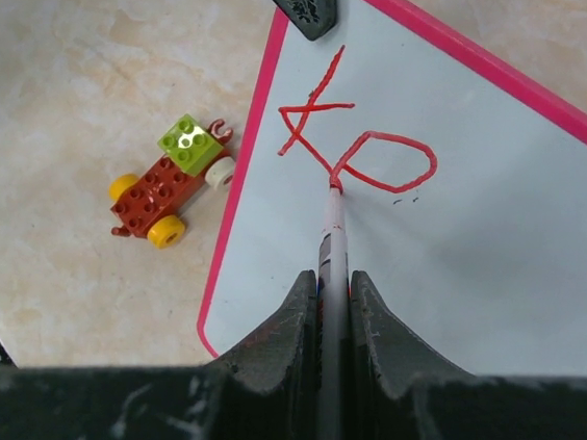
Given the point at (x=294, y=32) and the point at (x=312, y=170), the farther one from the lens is the point at (x=312, y=170).
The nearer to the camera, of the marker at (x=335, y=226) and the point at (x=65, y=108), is the marker at (x=335, y=226).
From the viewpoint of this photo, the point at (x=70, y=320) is 39 cm away.
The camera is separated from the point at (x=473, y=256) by 16 cm.
